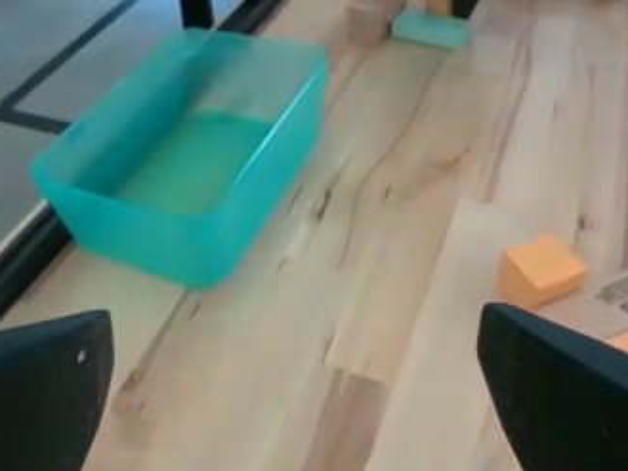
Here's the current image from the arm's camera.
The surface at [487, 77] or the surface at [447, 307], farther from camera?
the surface at [487, 77]
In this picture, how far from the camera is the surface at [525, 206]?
~41.0 centimeters
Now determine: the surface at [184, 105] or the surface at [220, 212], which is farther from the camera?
the surface at [184, 105]
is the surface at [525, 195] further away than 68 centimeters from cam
nope
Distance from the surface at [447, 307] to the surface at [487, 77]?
~24.0 centimeters
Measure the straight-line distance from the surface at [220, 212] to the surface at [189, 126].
~17.6 centimeters
